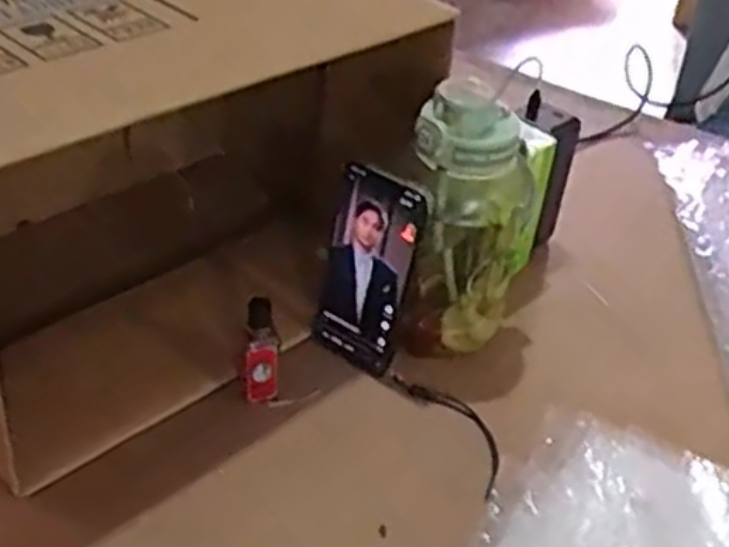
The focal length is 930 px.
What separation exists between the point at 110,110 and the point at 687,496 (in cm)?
48.1

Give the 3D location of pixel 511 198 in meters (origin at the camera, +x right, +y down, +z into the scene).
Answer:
(0.111, -0.056, 0.717)

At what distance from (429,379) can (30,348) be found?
30.8 centimetres

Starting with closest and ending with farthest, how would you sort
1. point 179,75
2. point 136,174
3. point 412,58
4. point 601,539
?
1. point 601,539
2. point 179,75
3. point 412,58
4. point 136,174

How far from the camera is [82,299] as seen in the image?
29.98 inches

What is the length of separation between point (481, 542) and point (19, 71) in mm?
410

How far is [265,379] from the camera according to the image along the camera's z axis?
680 millimetres

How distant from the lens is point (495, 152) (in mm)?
670

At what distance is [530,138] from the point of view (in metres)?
0.78

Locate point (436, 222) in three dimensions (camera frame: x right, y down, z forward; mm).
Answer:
(53, -37, 699)

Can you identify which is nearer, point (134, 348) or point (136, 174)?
point (134, 348)

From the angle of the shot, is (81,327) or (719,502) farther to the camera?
(81,327)

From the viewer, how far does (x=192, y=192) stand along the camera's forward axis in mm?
946

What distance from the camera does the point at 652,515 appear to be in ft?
1.93

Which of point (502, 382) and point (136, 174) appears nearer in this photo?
point (502, 382)

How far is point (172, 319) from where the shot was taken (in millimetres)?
726

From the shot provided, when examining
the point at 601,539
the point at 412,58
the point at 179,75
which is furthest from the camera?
the point at 412,58

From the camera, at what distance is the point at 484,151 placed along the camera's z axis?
0.67m

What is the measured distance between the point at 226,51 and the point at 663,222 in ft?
1.54

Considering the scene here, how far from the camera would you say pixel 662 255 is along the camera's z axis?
2.938ft

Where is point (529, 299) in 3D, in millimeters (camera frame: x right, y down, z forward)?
(147, 24, 831)

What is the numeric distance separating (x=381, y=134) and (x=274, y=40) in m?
0.11

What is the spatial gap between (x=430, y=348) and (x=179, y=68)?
0.937 feet
